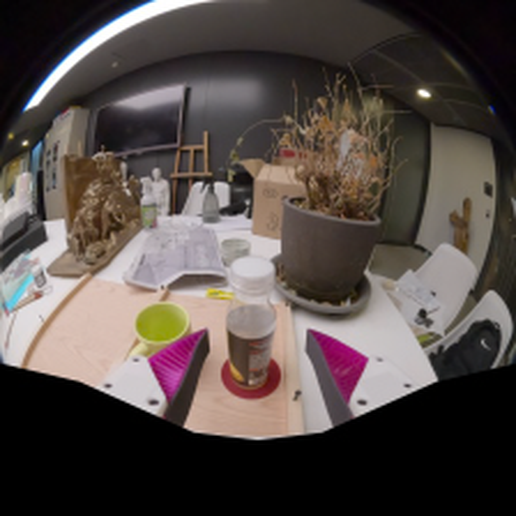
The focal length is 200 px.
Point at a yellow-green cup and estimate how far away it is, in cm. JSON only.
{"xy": [160, 325], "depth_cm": 26.6}
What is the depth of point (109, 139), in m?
1.767
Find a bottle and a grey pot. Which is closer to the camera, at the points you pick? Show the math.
Bottle: pixel (252, 319), depth ≈ 18.1 cm
Grey pot: pixel (323, 259), depth ≈ 36.7 cm
Compare the depths: 18.1 < 36.7
Closer: bottle
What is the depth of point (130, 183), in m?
0.742
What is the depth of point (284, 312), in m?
0.386
